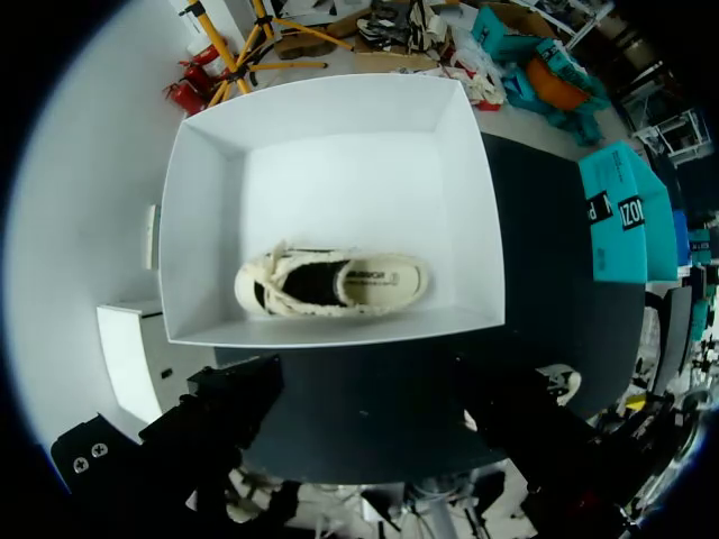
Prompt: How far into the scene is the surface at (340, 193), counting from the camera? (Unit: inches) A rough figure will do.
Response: 13 in.

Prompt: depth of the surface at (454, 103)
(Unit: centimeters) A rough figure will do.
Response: I'd estimate 23 cm.

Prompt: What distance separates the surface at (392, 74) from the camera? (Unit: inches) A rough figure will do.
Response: 8 in, roughly.

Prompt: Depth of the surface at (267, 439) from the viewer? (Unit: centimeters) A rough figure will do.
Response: The surface at (267, 439) sits about 35 cm away.

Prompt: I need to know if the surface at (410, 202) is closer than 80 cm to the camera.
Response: Yes

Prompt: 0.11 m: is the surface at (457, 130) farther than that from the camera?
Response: Yes

